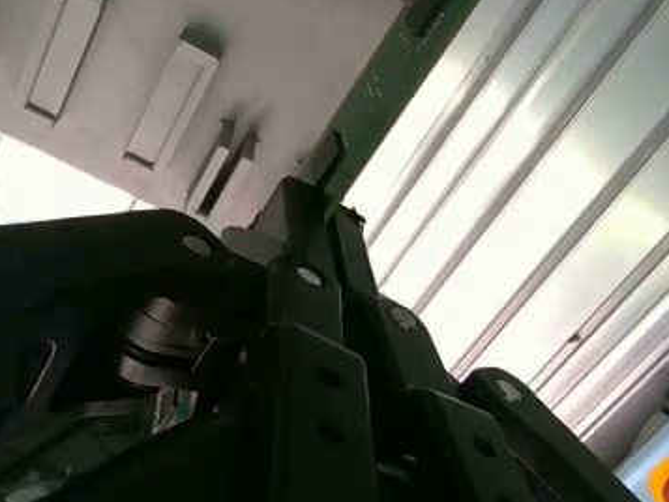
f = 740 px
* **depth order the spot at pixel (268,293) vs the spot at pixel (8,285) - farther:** The spot at pixel (268,293)
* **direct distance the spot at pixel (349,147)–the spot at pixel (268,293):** 0.062 meters
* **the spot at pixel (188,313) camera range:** 0.106 meters
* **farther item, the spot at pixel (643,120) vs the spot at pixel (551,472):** The spot at pixel (643,120)
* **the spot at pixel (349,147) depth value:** 0.167 meters
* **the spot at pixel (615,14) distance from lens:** 0.296 meters
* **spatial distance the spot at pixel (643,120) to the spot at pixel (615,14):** 0.047 meters
